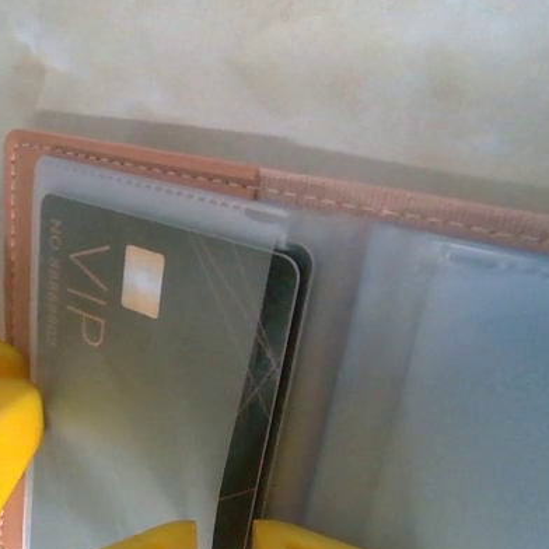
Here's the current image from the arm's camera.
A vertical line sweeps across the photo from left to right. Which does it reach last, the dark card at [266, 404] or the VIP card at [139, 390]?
The dark card
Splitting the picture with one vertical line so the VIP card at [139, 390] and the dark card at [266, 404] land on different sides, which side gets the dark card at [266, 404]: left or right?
Right
